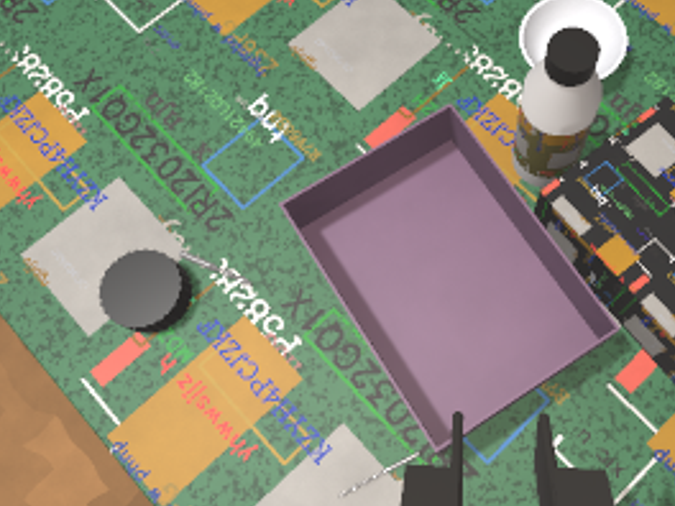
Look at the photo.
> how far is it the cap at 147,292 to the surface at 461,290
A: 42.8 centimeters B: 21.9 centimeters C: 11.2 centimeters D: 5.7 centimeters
B: 21.9 centimeters
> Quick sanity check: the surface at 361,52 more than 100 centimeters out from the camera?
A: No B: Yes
A: No
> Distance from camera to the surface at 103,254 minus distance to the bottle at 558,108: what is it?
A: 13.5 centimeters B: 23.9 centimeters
A: 13.5 centimeters
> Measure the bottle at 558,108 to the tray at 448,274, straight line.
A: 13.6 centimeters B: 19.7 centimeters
A: 13.6 centimeters
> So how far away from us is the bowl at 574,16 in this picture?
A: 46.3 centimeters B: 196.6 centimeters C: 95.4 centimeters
A: 46.3 centimeters
